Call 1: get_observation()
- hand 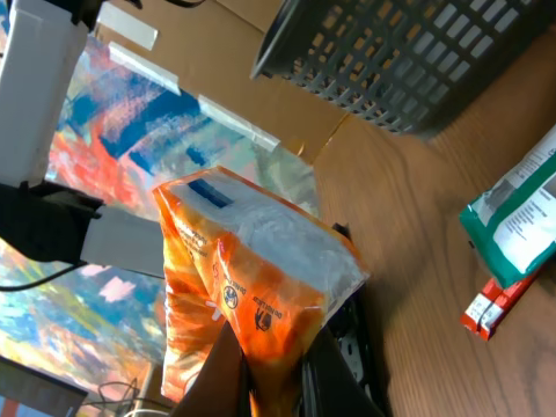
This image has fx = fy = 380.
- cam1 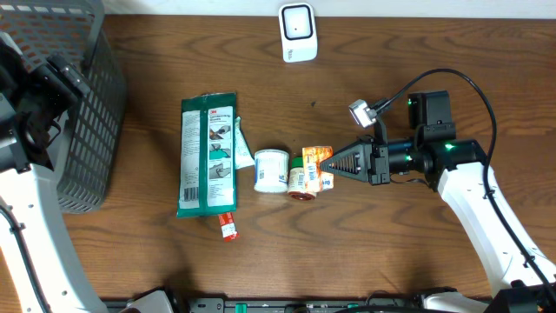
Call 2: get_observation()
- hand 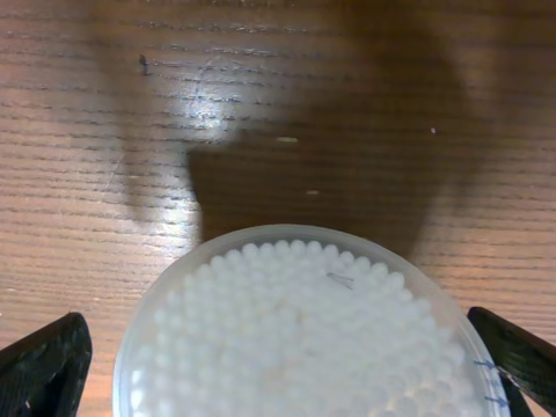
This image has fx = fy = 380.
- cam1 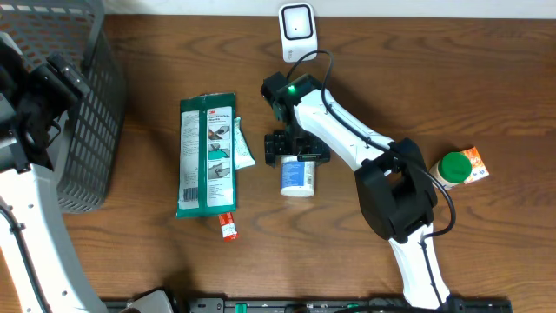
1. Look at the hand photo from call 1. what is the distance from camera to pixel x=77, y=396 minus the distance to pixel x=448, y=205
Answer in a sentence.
Compared with pixel x=448, y=205, pixel x=77, y=396 is farther from the lens by 78.6 centimeters.
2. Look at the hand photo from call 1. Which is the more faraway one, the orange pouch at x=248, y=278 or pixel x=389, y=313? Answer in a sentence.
Measured from the camera, the farther of the orange pouch at x=248, y=278 and pixel x=389, y=313 is pixel x=389, y=313.
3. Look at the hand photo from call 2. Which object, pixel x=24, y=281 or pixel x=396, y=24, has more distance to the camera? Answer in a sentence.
Of pixel x=24, y=281 and pixel x=396, y=24, the one farther from the camera is pixel x=24, y=281.
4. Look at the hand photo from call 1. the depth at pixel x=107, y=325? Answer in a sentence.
The distance between the lens and pixel x=107, y=325 is 143.5 centimeters.
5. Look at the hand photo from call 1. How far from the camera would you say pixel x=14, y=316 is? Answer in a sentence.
Relative to the camera, pixel x=14, y=316 sits at a depth of 141.1 centimeters.
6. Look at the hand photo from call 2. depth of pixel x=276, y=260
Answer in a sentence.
The estimated depth of pixel x=276, y=260 from the camera is 9.0 centimeters.
